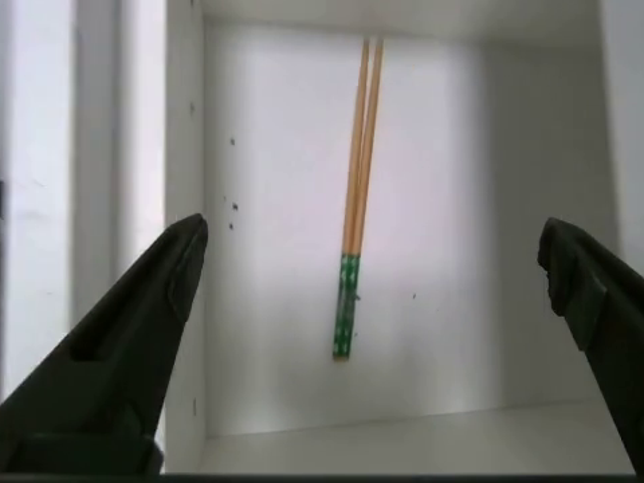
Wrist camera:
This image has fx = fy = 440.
| the spot at pixel (x=79, y=116) depth (from camera) (meters) | 0.138 |
| the spot at pixel (x=38, y=145) vs the spot at pixel (x=566, y=117) closest | spot at pixel (x=38, y=145) |
| camera-to-spot at pixel (x=408, y=321) distance (meters) | 0.304 |
| direct distance the spot at pixel (x=79, y=116)–the spot at pixel (x=566, y=117) (meters) | 0.324 |
| the spot at pixel (x=227, y=118) observed depth (meters) | 0.302 |
